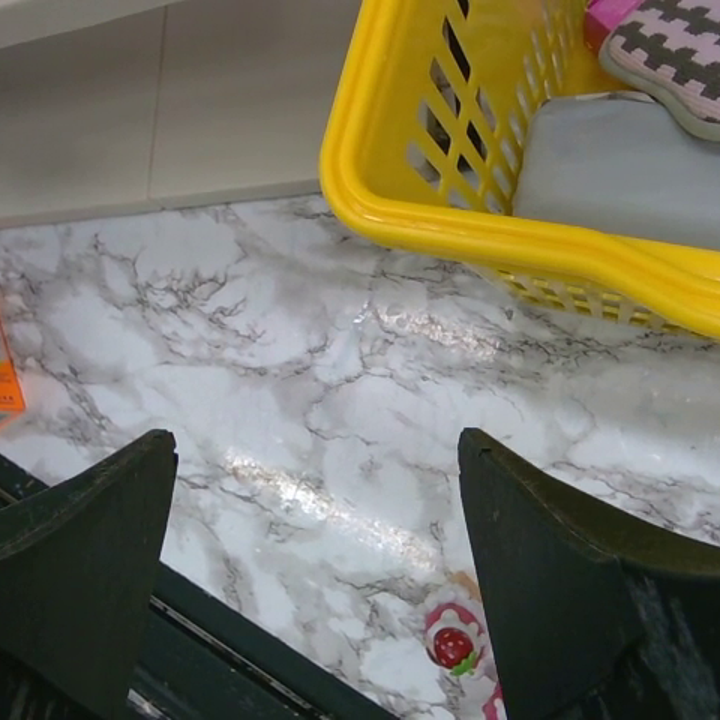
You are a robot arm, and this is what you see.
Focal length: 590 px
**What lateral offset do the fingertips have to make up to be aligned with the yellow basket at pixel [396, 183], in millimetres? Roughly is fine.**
26mm right

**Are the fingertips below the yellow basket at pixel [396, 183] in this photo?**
yes

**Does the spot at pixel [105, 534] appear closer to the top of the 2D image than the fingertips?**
no

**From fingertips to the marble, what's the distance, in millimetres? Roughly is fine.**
roughly 288mm

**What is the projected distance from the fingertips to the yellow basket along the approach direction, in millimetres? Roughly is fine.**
roughly 93mm

